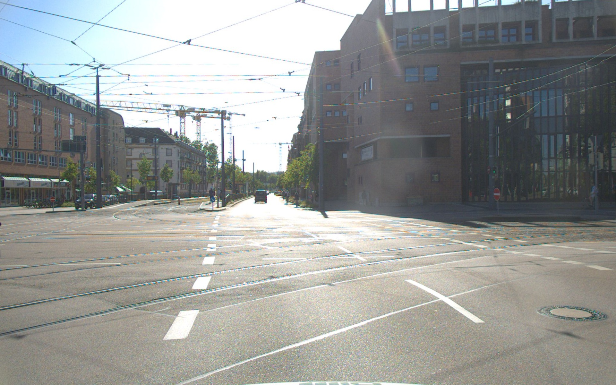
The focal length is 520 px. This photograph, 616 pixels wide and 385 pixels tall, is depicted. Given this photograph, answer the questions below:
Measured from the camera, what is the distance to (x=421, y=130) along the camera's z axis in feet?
166

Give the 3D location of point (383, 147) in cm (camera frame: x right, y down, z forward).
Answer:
(716, -404, 5247)

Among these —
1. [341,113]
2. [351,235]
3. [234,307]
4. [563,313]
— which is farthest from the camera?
[341,113]

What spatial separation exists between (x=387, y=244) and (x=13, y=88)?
78.0 m

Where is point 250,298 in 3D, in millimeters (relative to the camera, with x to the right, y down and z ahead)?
(-939, 1572, 7804)

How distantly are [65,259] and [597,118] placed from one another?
44989mm

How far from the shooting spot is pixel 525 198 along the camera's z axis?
47.1 metres

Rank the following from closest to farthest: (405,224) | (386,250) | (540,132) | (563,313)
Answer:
(563,313)
(386,250)
(405,224)
(540,132)

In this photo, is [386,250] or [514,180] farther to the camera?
[514,180]

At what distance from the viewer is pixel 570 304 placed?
6700mm

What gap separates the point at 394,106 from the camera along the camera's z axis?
167 ft

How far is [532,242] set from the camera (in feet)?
48.7

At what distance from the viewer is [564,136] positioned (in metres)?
45.7

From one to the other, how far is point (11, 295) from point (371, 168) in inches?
1899

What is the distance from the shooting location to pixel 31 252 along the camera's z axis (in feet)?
48.8

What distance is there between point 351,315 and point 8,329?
4247mm

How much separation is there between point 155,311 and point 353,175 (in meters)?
59.3

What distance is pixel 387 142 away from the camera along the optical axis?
172 feet

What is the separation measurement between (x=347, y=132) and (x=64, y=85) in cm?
4969

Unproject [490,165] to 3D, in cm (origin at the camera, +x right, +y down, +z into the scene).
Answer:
(1426, -183, 4163)

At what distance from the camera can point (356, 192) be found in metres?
62.3

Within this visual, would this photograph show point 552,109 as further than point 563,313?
Yes

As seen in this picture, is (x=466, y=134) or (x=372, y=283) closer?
(x=372, y=283)
